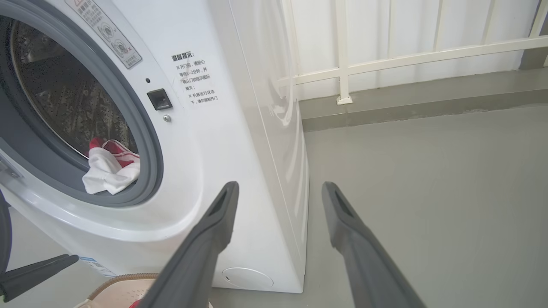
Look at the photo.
The surface at (219, 30) vs the surface at (190, 125): is the first one farther from the camera? Yes or no? No.
What's the range from the camera to the surface at (282, 137) in cm? Round it. Around 35 cm.
I'm trying to figure out how much farther back the surface at (309, 273) is than the surface at (203, 66). Any idea in cm? Round it. Around 30 cm.
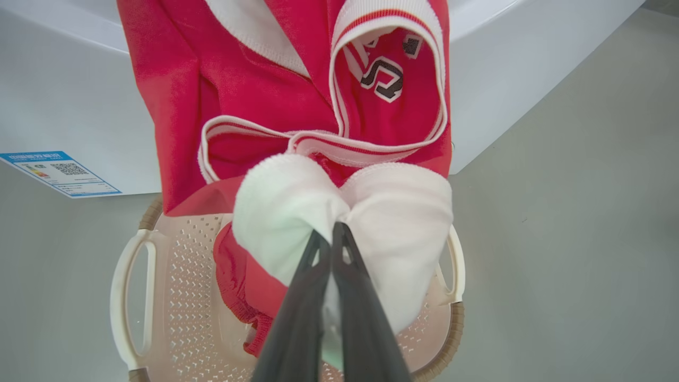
What's the range from the camera to the surface at (215, 286) in cm? Round it. Around 32 cm.
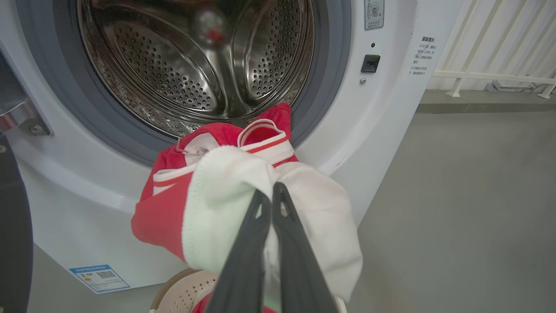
What's the range from the camera to the surface at (420, 65) in cm? Round it. Around 27 cm.
